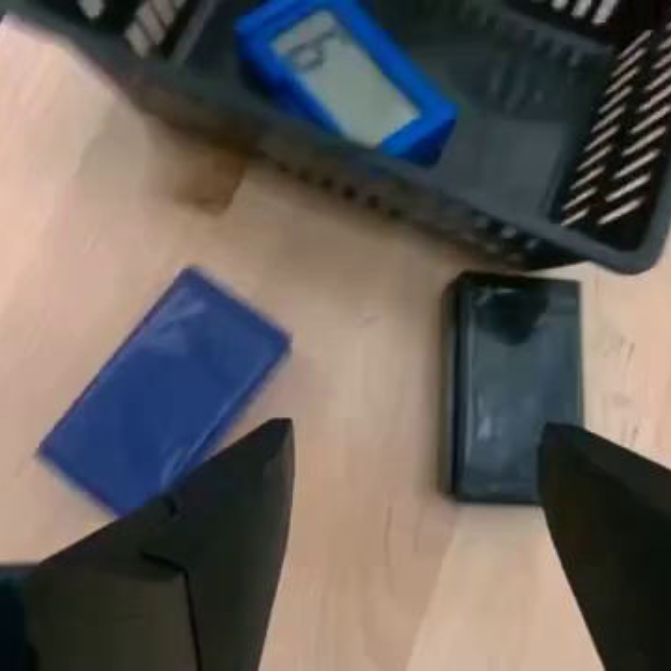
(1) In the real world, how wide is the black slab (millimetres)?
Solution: 37 mm
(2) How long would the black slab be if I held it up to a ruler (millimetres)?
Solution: 61 mm
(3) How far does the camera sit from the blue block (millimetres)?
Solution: 151 mm
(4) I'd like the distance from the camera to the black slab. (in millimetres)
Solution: 161 mm
